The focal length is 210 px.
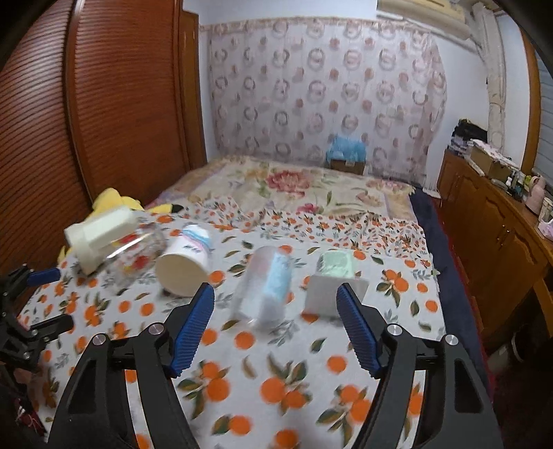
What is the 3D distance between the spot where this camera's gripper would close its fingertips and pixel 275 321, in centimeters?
11.6

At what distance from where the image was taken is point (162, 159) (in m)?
1.070

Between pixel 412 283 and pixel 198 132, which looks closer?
pixel 412 283

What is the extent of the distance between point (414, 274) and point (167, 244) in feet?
1.281

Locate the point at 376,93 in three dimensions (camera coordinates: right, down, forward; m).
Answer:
(0.898, -1.236, 1.422)

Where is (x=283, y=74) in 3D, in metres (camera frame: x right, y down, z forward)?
(0.078, -1.469, 1.579)

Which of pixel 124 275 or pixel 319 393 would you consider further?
pixel 124 275

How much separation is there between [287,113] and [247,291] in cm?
200.5

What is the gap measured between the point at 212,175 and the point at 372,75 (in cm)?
161.1

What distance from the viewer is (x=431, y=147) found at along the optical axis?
1496mm

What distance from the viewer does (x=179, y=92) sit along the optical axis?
3.294 feet

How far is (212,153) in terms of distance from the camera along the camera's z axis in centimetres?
225.8

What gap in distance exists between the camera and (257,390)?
162 millimetres

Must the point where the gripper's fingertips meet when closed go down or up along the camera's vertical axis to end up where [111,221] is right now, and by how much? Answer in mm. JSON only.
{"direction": "up", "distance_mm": 56}

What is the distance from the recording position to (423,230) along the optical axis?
2.594 feet

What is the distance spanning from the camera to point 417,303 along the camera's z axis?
0.230 metres

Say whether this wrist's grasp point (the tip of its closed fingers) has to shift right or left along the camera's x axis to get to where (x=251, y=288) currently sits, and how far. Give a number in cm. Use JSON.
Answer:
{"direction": "left", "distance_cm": 2.4}

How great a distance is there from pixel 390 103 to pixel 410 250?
1.503 meters

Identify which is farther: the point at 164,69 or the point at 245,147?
the point at 245,147

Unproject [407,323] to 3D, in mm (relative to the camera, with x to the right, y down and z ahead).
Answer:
(164, 113, 210)

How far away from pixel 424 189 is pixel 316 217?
5.127 ft

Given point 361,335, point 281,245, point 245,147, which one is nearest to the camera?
point 361,335

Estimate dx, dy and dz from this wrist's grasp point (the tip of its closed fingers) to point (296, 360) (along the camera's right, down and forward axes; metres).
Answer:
(0.021, 0.094, 0.060)

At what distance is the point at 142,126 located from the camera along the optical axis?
85.7 cm

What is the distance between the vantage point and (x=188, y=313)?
8.3 centimetres

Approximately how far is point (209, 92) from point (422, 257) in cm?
234.7

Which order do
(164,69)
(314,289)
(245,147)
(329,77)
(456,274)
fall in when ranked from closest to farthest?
(314,289) → (456,274) → (164,69) → (329,77) → (245,147)
